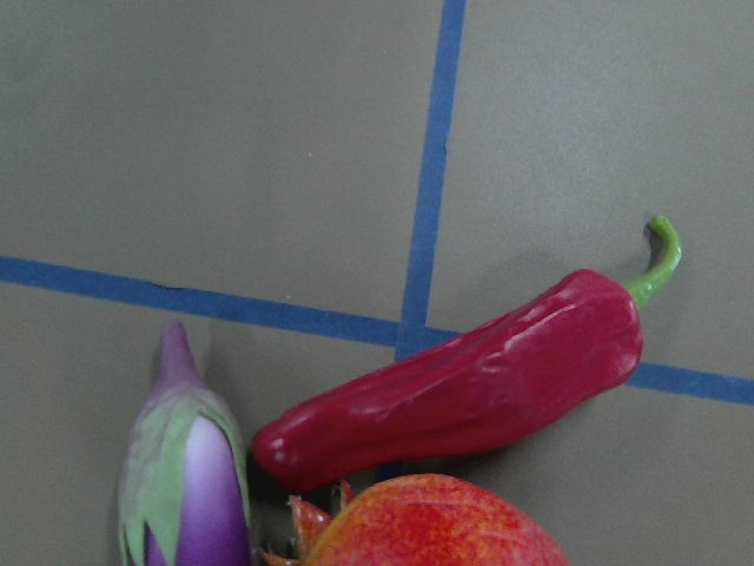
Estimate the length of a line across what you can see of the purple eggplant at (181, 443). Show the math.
Physical size ≈ 3.4 cm
Opposite edges: (131, 443), (243, 443)
Size in pixels = 243 - 131 = 112 px
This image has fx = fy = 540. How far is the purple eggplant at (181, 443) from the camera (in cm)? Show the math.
Depth = focal length × physical size / size in pixels = 540 × 3.4 / 112 = 16.4 cm
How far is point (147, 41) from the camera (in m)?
0.228
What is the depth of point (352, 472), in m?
0.178
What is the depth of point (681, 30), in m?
0.239
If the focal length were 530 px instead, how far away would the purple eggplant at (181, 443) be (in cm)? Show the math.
Depth = focal length × physical size / size in pixels = 530 × 3.4 / 112 = 16.1 cm
